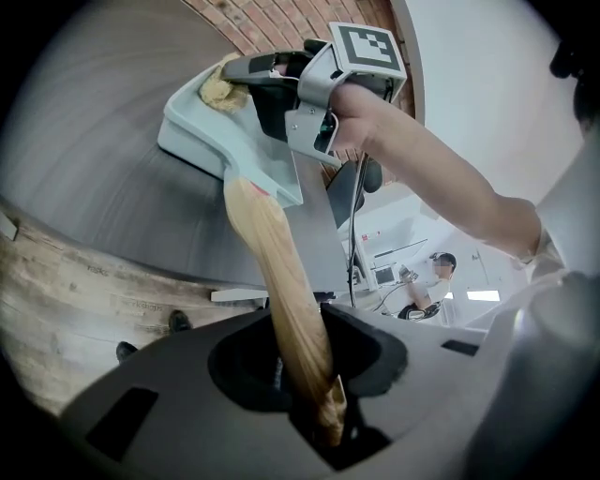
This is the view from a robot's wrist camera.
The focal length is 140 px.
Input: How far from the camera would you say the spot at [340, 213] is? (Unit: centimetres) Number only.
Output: 100.8
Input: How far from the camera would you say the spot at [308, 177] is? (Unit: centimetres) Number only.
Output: 42.9
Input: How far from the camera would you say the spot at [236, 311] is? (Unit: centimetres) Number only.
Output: 76.7
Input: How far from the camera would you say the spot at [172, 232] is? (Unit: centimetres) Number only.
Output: 6.5
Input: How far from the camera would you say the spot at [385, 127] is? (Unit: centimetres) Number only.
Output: 10.2
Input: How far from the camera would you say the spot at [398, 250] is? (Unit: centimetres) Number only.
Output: 190.5
